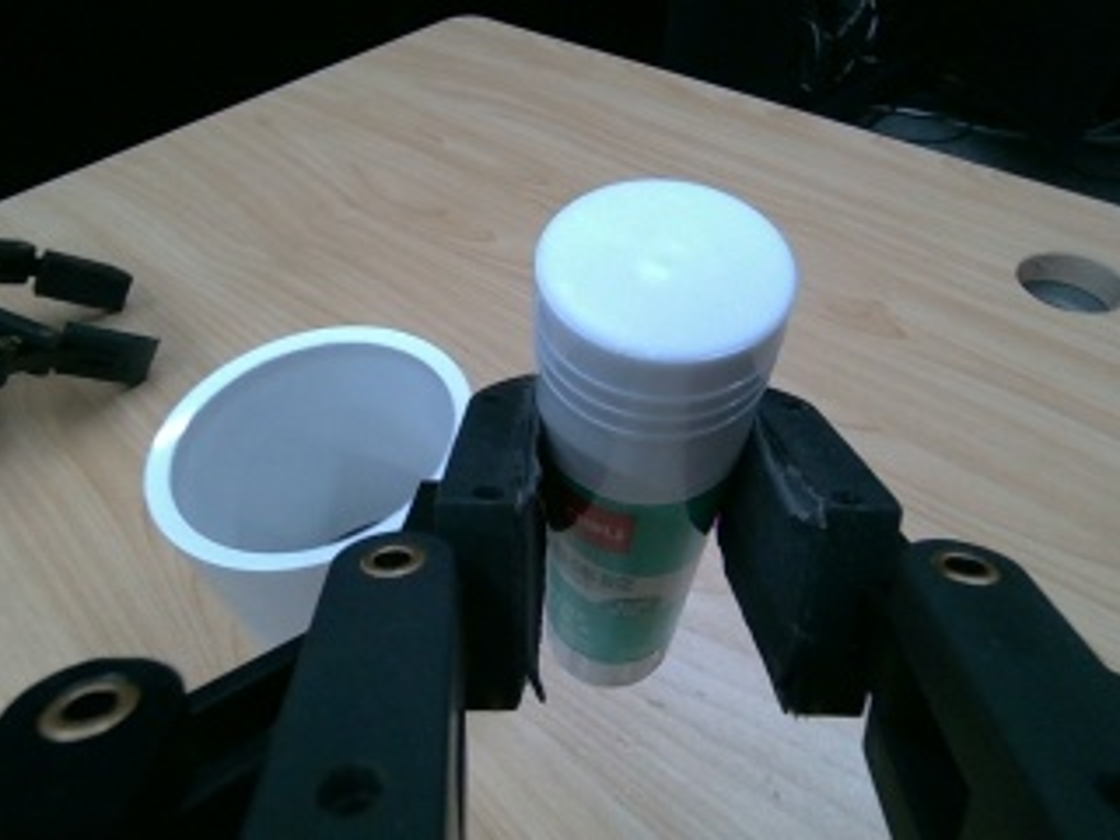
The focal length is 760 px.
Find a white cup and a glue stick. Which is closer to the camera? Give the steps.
White cup: pixel (306, 474), depth ≈ 24.9 cm
Glue stick: pixel (656, 421), depth ≈ 7.7 cm
Compare the depths: 7.7 < 24.9
Closer to the camera: glue stick
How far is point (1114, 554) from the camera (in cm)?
26.7
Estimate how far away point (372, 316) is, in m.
0.389
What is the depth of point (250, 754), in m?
0.063
